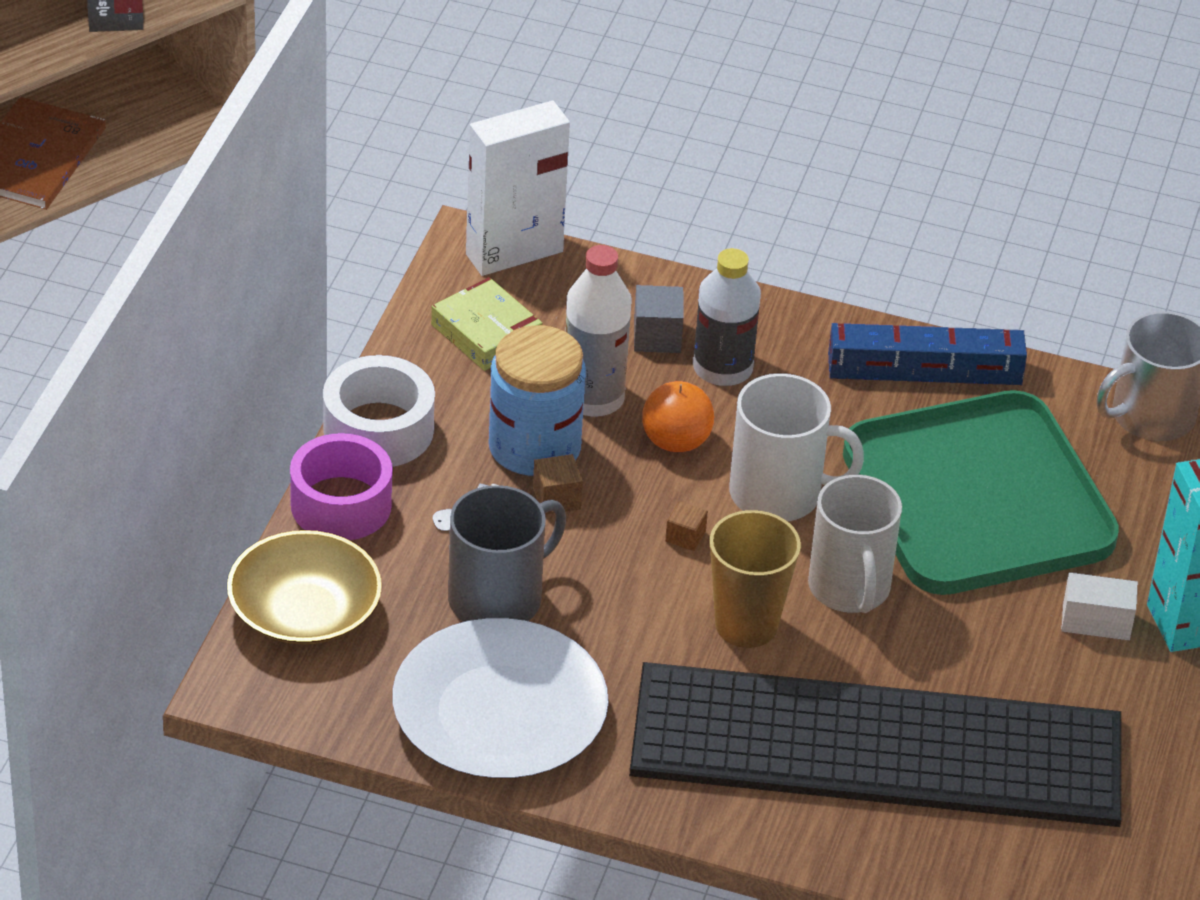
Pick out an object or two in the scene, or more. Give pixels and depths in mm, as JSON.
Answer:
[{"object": "cube", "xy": [686, 526], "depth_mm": 3611}, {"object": "jar", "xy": [536, 397], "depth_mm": 3616}]

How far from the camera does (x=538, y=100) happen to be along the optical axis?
526.6 cm

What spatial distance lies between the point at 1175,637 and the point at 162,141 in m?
2.028

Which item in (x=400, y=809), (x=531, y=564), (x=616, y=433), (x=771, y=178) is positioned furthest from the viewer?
(x=771, y=178)

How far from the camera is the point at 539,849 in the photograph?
4308mm

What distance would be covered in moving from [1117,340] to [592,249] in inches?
57.96

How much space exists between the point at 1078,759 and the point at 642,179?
1866 millimetres

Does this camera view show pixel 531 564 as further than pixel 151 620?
No

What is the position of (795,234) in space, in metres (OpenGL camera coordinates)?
(0.257, 0.283, -5.089)

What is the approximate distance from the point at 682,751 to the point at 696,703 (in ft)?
0.187

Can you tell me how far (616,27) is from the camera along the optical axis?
17.685ft

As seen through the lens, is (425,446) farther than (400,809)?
No

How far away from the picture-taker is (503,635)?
3.517 metres

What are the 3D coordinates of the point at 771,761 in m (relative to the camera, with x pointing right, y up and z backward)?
(0.151, -0.275, -3.421)

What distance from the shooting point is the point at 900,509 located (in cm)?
353.5

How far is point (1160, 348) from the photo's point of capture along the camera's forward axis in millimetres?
3791

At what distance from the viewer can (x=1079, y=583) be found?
3564 mm

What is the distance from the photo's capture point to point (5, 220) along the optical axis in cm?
501.5
